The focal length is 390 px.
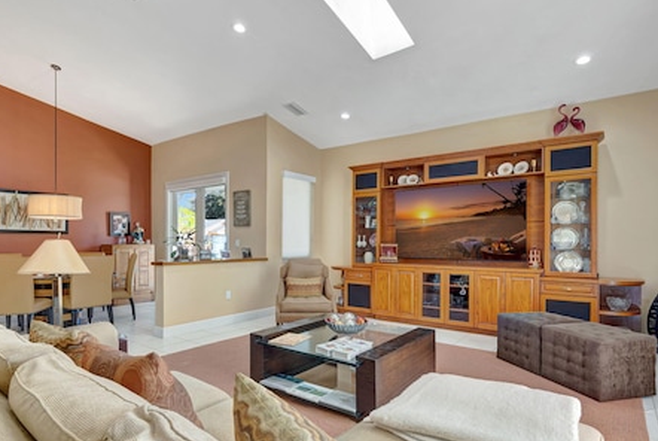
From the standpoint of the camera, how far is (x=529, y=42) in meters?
3.79

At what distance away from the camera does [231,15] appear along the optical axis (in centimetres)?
371

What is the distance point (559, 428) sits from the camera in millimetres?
1316

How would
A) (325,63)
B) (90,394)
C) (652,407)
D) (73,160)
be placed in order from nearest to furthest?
(90,394) < (652,407) < (325,63) < (73,160)

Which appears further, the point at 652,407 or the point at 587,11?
the point at 587,11

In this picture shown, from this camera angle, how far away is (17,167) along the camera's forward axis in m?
5.76

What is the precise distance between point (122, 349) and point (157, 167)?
18.8 ft

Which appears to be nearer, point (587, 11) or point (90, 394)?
point (90, 394)

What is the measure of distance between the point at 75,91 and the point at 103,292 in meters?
3.06

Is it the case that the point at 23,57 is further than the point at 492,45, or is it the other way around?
the point at 23,57

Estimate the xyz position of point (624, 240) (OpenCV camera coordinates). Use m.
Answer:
(3.21, 0.23, 4.36)

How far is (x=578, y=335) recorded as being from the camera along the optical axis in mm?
2911

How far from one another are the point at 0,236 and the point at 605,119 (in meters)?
8.12

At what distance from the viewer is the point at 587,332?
9.74 ft

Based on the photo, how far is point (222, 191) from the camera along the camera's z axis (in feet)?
20.6

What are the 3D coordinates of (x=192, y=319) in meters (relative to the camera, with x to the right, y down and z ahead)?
(-1.68, 1.22, 4.66)

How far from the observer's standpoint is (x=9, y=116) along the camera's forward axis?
5.69m

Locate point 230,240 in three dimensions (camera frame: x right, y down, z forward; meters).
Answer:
(-1.56, 0.33, 6.02)

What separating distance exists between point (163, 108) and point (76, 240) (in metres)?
2.72

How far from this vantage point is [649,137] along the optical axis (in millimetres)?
4268

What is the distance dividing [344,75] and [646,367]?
3827 mm

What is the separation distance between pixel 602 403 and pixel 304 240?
4.31m

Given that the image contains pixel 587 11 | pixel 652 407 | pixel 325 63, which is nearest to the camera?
pixel 652 407
